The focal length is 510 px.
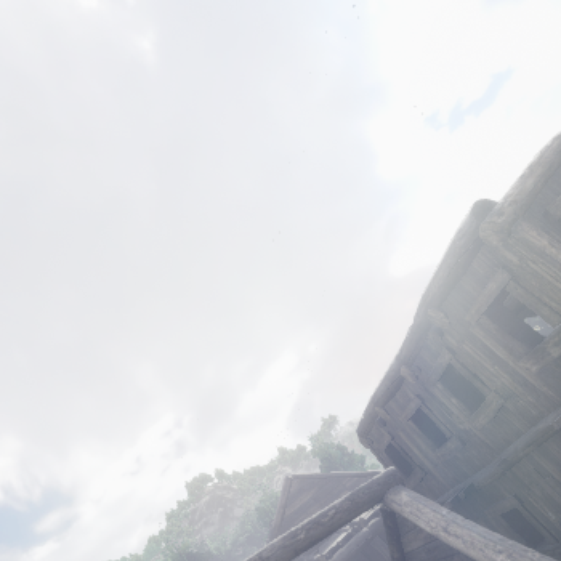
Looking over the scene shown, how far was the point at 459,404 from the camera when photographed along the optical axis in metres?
10.4

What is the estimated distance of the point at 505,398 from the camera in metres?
9.28

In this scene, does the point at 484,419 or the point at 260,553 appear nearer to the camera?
the point at 260,553

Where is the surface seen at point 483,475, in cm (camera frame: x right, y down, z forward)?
(423, 416, 1068)

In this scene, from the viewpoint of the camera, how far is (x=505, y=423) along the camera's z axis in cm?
962

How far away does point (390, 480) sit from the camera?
9152 millimetres

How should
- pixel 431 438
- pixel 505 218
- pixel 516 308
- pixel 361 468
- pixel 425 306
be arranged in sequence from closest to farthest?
pixel 505 218
pixel 425 306
pixel 431 438
pixel 516 308
pixel 361 468

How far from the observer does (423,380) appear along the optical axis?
11.1 m

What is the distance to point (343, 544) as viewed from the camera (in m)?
19.3

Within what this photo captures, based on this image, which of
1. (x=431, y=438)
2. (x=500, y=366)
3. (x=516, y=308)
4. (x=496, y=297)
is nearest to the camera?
(x=496, y=297)

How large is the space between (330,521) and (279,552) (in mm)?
1068

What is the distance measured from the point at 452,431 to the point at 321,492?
1347cm

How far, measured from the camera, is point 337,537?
2006 centimetres

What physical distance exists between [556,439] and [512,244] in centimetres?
354

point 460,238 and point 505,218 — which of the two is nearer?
point 505,218

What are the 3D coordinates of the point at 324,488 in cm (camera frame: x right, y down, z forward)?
(204, 976, 2289)

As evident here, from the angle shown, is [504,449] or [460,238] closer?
[460,238]

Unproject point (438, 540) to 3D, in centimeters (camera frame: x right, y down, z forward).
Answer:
(254, 423, 796)

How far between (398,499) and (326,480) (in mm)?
15497

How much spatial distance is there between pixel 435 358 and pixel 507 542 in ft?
14.3

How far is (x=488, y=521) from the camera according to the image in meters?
11.5

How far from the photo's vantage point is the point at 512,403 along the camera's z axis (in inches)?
364

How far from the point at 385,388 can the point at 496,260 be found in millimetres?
5219
